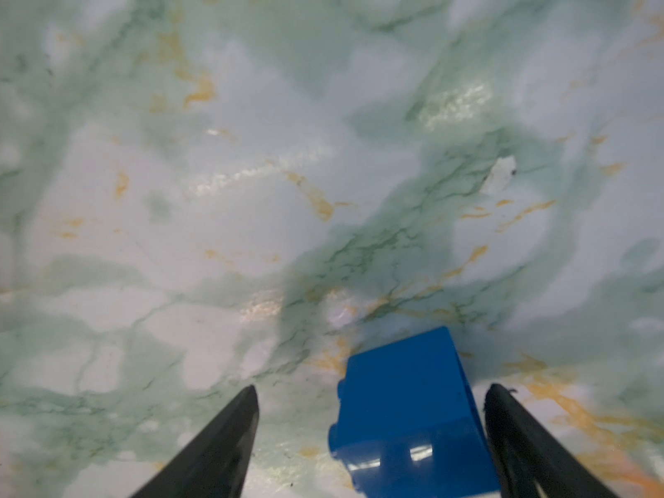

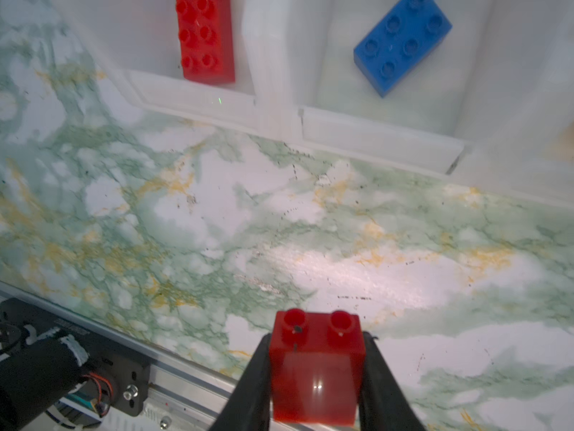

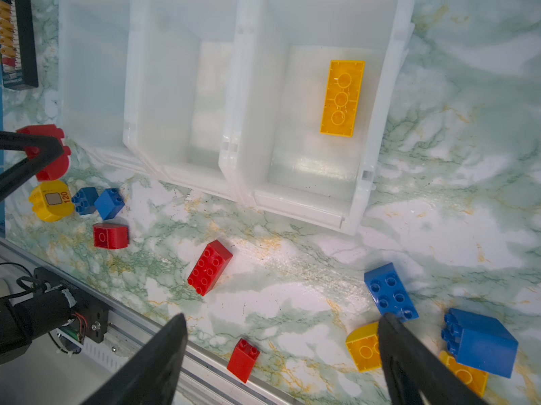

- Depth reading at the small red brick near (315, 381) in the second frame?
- That's 7.8 cm.
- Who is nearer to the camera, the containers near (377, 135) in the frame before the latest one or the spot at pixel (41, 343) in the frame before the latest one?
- The containers near (377, 135) in the frame before the latest one, it seems.
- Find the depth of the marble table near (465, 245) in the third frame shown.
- It's roughly 20.7 cm from the lens.
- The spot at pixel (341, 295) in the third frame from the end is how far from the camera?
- The spot at pixel (341, 295) in the third frame from the end sits about 9.5 cm away.
